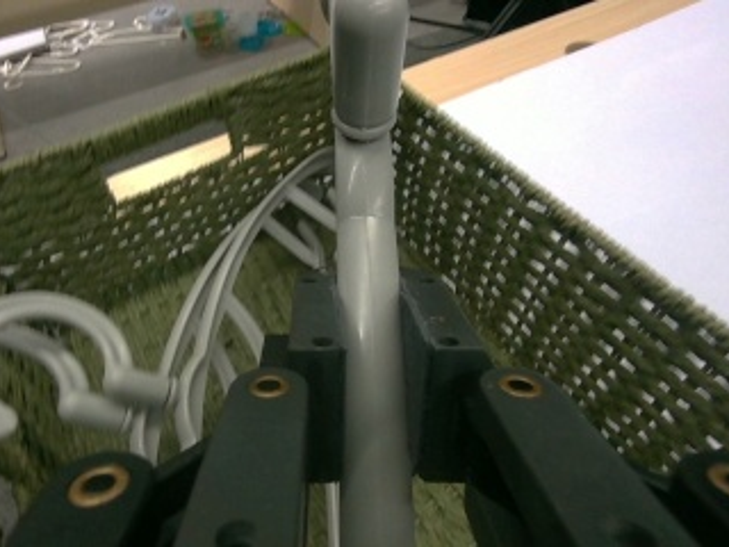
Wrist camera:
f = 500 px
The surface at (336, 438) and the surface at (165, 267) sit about 29.0 cm from each other.
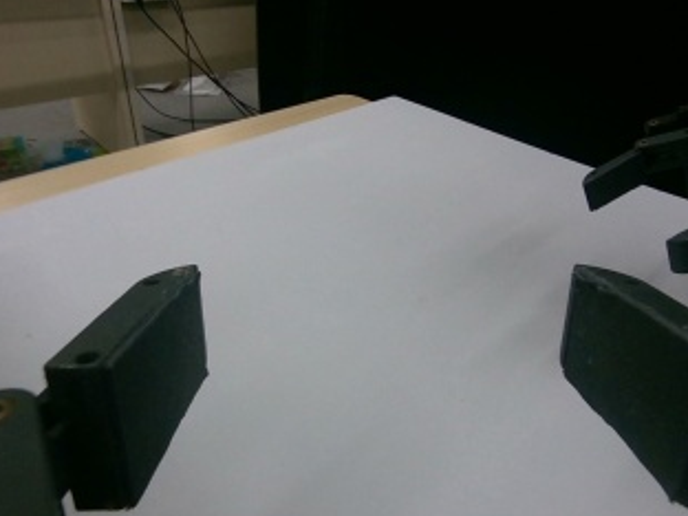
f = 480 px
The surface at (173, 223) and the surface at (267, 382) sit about 18.7 cm from each other.
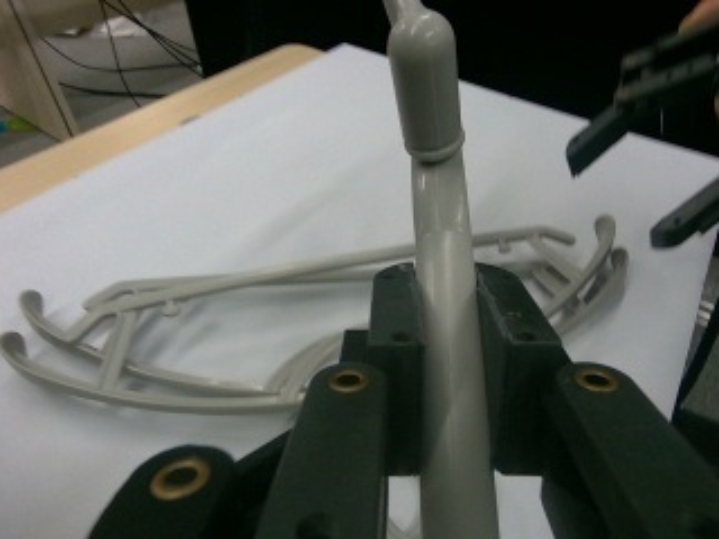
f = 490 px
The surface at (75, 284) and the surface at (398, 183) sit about 26.9 cm from each other.
